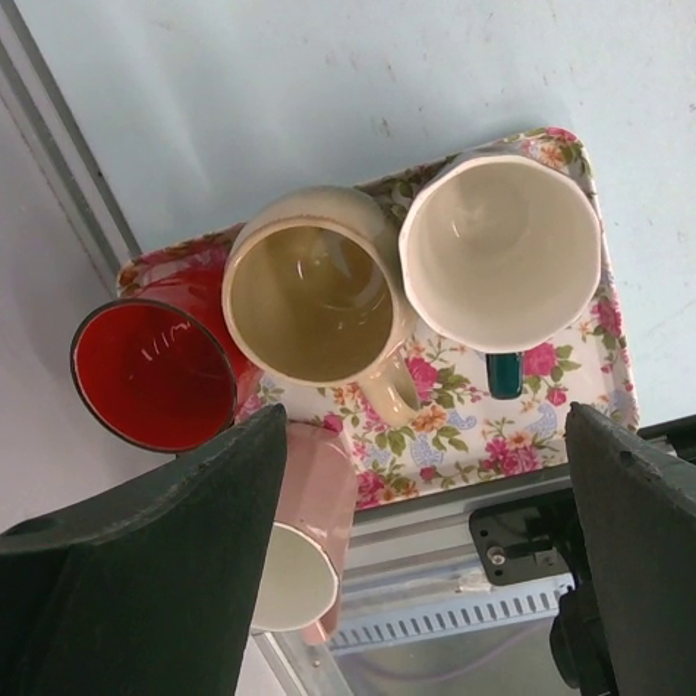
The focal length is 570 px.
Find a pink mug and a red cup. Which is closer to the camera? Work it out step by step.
Pink mug: pixel (305, 557), depth ~ 30.3 cm
Red cup: pixel (161, 374), depth ~ 34.6 cm
Depths: 30.3 < 34.6
Closer to the camera: pink mug
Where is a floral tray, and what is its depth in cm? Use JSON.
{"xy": [468, 438], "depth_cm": 39.7}
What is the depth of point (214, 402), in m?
0.338
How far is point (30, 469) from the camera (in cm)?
32.4
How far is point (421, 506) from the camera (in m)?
0.424
